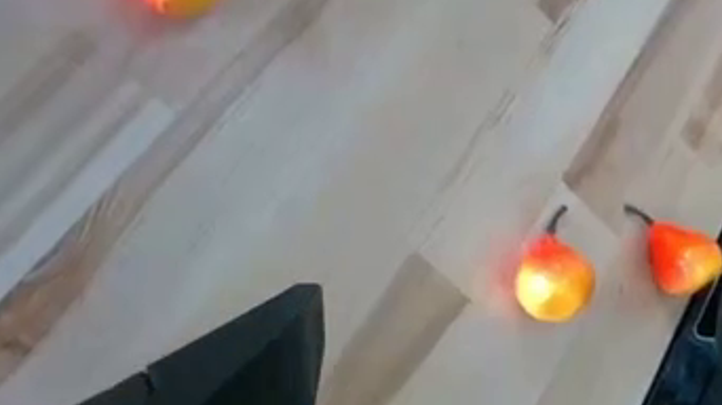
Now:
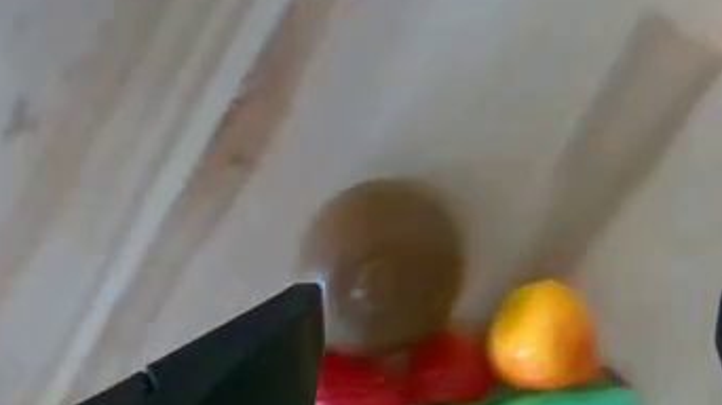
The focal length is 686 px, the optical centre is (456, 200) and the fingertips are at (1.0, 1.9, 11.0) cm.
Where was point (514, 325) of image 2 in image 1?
out of view
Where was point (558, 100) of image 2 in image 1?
[339, 314]
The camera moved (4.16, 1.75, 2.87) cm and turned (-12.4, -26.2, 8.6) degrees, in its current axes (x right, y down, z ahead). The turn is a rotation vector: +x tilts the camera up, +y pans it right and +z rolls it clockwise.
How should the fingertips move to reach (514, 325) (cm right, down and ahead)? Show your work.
In image 1: out of view, so can't triangulate
Depth by eye ≈ 19.1 cm
Right of the camera = (x − centre x) × depth ÷ focal length = (514 − 456) × 19.1 ÷ 686 = 1.6 cm
Down from the camera = (y − centre y) × depth ÷ focal length = (325 − 200) × 19.1 ÷ 686 = 3.5 cm
Offset = (right, down, depth) − fingertips = (1.6, 3.5, 19.1) − (1.0, 1.9, 11.0) = (0.6, 1.6, 8.1) cm
Between the fingers? no
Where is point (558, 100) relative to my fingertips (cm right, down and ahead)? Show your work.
In image 1: (339, 314)
Lens distortion: small
With the camera's turn undone = (339, 314) rotated by (12.4, 26.2, -8.6) degrees = (667, 156)
Parallax in x = 667 − 558 = 109 px
Pixels from centre = 667 − 456 = 211 px
Depth = (focal length × move right − pixels from centre × move ahead) ÷ parallax = (686 × 4.16 − 211 × 2.87) ÷ 109 = (2853.76 − 605.57) ÷ 109 = 2248.19 ÷ 109 = 20.6 cm
Right of the camera = (x − centre x) × depth ÷ focal length = (558 − 456) × 20.6 ÷ 686 = 3.1 cm
Down from the camera = (y − centre y) × depth ÷ focal length = (100 − 200) × 20.6 ÷ 686 = -3.0 cm
Offset = (right, down, depth) − fingertips = (3.1, -3.0, 20.6) − (1.0, 1.9, 11.0) = (2.1, -4.9, 9.6) cm
Between the fingers? no
